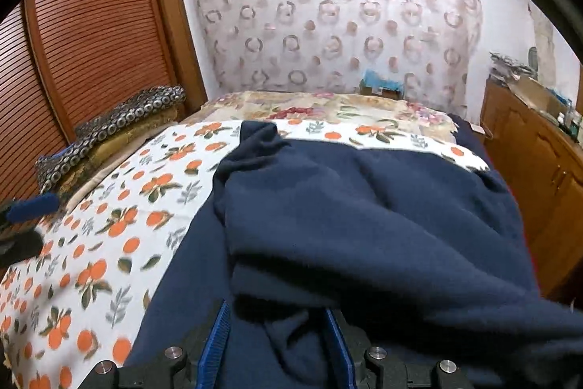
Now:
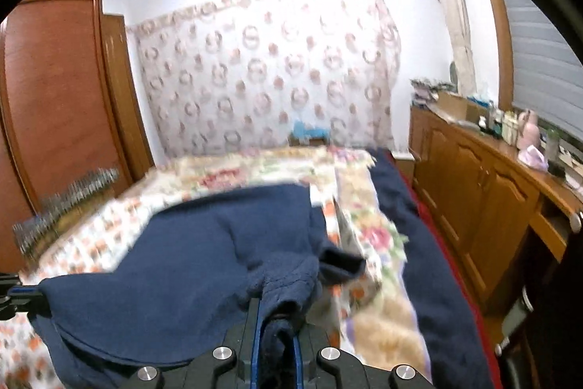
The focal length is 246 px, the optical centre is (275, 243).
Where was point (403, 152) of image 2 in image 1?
[474, 124]
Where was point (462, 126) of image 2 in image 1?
[543, 116]
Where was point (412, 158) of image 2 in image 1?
[483, 132]
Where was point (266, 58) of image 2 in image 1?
[339, 1]
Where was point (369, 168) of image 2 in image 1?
[453, 134]
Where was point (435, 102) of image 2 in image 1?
[515, 83]
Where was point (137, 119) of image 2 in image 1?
[190, 52]
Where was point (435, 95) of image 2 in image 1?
[516, 76]
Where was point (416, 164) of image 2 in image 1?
[487, 139]
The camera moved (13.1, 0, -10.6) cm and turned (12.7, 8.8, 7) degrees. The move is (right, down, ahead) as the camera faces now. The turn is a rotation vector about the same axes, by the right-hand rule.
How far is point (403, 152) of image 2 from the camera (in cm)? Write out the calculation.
Same point in image 1: (474, 124)
Lens distortion: too large to triangulate
Depth by eye ≈ 170.3 cm
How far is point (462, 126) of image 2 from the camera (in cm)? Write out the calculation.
Same point in image 1: (543, 116)
Lens distortion: too large to triangulate
Depth by eye ≈ 93.9 cm
